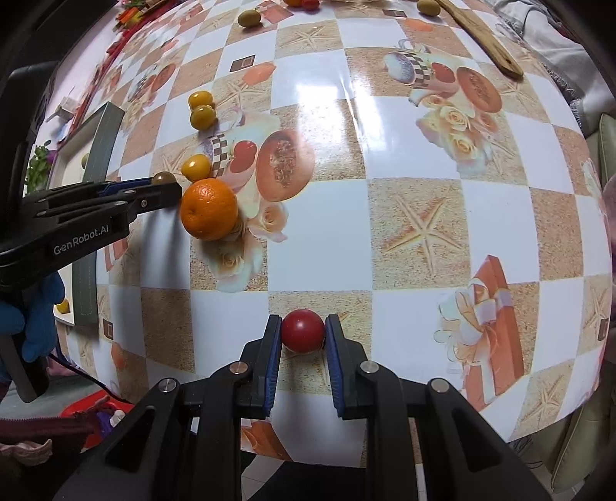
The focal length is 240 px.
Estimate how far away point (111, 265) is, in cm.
19.0
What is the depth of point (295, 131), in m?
0.145
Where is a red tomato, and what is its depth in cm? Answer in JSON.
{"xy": [302, 329], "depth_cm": 10.7}
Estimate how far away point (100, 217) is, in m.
0.079
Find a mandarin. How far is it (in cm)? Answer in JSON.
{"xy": [208, 205], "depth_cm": 12.4}
